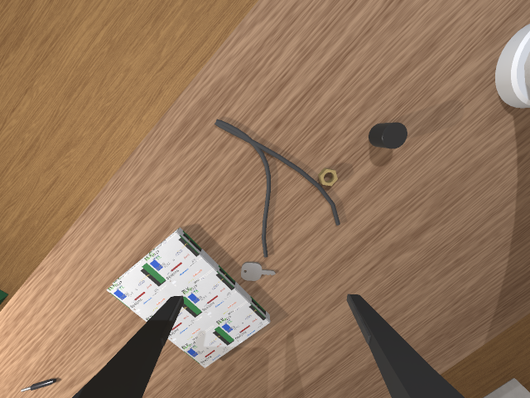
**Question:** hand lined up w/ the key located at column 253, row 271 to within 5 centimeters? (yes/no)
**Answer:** no

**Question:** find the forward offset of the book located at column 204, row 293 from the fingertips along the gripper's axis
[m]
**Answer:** ~0.156 meters

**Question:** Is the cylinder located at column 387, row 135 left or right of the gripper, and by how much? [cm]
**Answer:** 13.2 centimeters to the right

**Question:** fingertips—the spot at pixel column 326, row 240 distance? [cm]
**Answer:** ~20.6 centimeters

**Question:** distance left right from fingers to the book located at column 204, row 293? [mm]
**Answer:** 80 millimeters to the left

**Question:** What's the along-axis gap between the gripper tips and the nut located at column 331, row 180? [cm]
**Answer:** ~17.4 centimeters

